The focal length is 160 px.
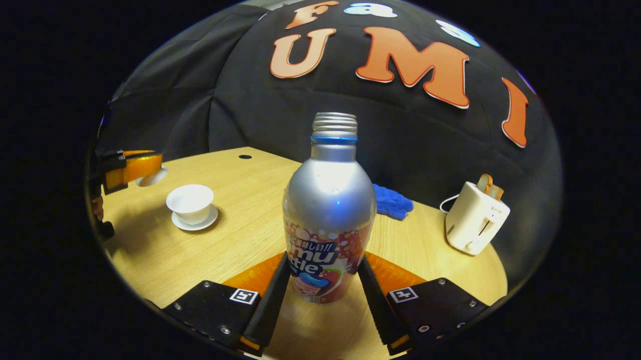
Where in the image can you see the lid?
(151, 177)

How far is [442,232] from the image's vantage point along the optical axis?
11.72 inches

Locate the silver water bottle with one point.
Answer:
(328, 209)

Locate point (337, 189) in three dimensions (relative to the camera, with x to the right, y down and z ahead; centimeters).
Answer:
(0.8, 0.3, 7.8)

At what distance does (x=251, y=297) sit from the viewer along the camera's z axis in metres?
0.061

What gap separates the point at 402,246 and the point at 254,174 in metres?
0.397

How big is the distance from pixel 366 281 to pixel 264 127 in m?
0.621

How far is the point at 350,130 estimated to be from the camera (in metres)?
0.082

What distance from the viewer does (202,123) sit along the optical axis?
0.553m

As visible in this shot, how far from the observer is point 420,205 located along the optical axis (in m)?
0.430

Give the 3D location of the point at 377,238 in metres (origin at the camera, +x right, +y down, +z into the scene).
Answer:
(0.101, 0.113, 0.263)

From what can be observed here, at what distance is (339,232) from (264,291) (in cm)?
6.5

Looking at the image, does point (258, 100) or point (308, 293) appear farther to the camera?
point (258, 100)

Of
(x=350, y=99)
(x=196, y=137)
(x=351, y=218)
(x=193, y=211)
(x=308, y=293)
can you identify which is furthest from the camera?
(x=196, y=137)

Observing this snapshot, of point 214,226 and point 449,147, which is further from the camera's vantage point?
point 449,147

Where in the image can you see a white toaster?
[475,217]

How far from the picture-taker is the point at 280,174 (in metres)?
0.426

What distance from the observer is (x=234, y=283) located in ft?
0.250

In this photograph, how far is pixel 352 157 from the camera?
8.7 centimetres

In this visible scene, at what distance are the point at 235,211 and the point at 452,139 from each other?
21.38 inches

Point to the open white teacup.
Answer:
(190, 201)
